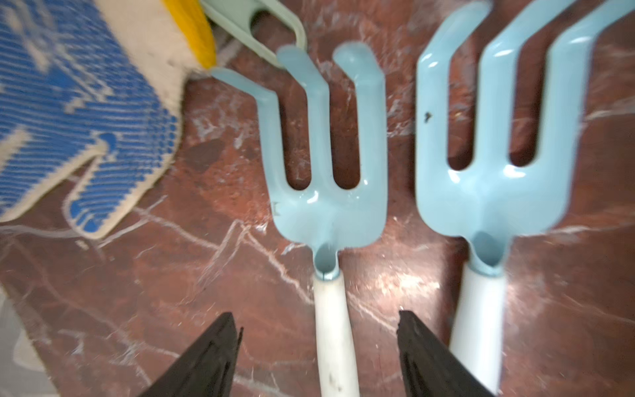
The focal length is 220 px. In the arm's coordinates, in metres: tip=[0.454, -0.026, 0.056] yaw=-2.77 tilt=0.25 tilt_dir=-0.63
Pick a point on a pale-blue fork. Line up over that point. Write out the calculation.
Pale-blue fork: pixel (329, 192)
Where the gripper would land: (322, 285)
Gap right in the picture ≈ 0.003 m
Gap up in the picture ≈ 0.046 m
Picture right, in the arm's axes = (cos(yaw), sin(yaw)) = (cos(-2.77), sin(-2.77)) = (-0.932, -0.363)
Picture up, in the arm's axes = (-sin(yaw), cos(yaw)) = (0.363, -0.932)
Move = gap right × picture right + gap up × picture up = 0.003 × (-0.932, -0.363) + 0.046 × (0.363, -0.932) = (0.014, -0.044) m
Goal = tip + move = (0.454, -0.026) + (0.014, -0.044) = (0.468, -0.070) m
Length of the move = √(0.014² + (-0.044)²) = 0.046 m
Already lined up (within 0.02 m)? 0.046 ≥ 0.02, so no
